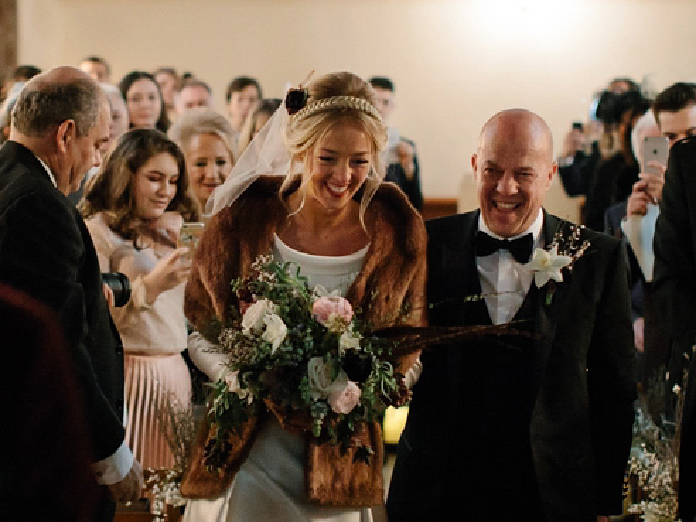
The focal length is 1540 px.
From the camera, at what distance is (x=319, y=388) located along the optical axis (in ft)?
11.3

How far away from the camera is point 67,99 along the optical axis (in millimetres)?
3720

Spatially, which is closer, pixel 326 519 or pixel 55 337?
pixel 55 337

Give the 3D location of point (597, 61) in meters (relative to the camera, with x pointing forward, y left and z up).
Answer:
(16.18, -2.58, 2.07)

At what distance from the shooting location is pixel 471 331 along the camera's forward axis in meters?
3.48

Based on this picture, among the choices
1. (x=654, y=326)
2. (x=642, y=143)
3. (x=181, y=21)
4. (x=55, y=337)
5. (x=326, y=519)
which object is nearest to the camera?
(x=55, y=337)

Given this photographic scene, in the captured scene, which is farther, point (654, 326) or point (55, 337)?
point (654, 326)

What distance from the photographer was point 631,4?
1609cm

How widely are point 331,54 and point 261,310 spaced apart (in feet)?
42.7

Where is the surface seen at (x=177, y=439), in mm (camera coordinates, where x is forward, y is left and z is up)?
(3917, 436, -456)

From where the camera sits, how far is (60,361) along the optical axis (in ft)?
4.89

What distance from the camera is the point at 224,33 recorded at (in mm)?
16233

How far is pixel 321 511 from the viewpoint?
3582 mm

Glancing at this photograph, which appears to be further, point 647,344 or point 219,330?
point 647,344

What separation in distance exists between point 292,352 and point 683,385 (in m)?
1.22

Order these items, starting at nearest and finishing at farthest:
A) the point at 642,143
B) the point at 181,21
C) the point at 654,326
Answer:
the point at 654,326, the point at 642,143, the point at 181,21

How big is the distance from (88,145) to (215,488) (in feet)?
2.98

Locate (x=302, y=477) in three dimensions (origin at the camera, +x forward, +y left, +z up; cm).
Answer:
(360, 11, -51)

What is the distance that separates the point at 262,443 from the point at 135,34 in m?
13.1

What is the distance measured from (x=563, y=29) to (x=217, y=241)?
12.9 metres

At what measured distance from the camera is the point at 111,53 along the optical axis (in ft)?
53.6

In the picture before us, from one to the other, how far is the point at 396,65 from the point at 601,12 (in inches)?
85.6

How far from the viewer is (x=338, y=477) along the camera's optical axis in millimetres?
3549
